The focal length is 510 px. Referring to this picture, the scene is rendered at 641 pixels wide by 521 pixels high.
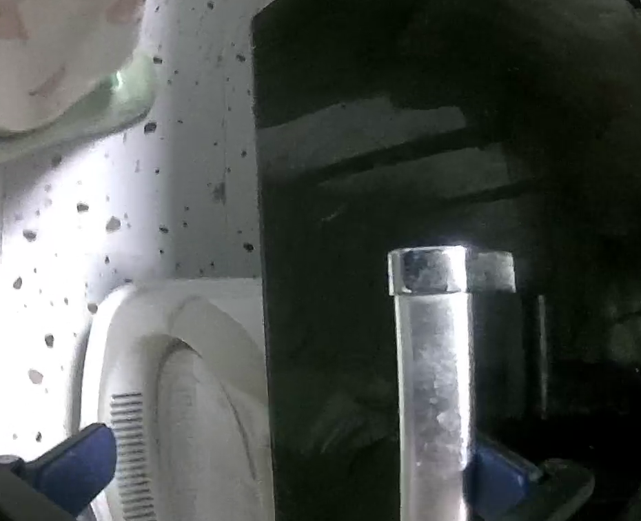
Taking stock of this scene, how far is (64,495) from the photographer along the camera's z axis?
8.5 centimetres

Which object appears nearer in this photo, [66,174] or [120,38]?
[120,38]

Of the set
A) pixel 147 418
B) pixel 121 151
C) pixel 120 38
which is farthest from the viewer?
pixel 121 151

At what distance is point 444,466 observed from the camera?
11.0 cm

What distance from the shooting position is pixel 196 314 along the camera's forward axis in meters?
0.420

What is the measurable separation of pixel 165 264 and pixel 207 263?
0.061 metres

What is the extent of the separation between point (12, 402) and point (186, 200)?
0.335 m

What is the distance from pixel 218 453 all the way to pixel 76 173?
36.8cm

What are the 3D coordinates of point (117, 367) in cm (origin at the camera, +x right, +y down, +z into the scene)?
(-19.5, 10.1, 45.3)

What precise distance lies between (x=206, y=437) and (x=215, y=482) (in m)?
0.044

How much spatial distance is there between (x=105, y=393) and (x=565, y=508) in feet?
1.506

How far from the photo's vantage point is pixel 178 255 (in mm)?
628

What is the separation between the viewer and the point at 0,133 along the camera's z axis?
458 mm

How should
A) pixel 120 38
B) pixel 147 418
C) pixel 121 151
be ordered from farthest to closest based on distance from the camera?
1. pixel 121 151
2. pixel 147 418
3. pixel 120 38

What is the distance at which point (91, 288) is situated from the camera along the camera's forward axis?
1.810 feet

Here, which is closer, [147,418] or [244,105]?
[147,418]

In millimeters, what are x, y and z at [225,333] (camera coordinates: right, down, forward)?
(-77, 59, 405)

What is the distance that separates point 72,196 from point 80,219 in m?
0.030

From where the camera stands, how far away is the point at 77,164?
55.7 centimetres

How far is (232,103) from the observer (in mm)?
715

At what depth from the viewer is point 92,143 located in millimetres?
572

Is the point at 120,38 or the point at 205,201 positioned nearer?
the point at 120,38

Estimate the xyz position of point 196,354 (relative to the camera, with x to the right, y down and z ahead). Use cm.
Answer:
(-10.9, 8.2, 43.3)
